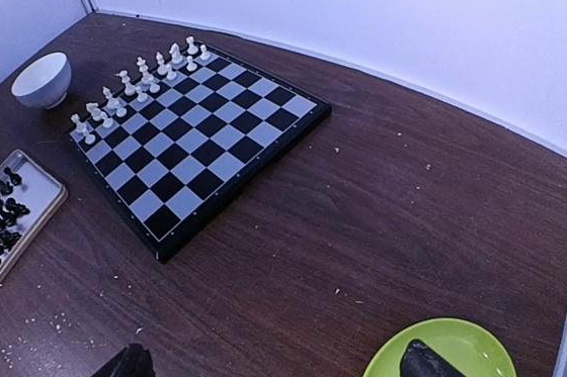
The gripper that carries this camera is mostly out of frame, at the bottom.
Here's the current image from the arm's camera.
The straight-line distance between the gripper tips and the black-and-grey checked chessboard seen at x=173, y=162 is 33.3 centimeters.
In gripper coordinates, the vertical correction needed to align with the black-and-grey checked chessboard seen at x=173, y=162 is 5.2 centimeters down.
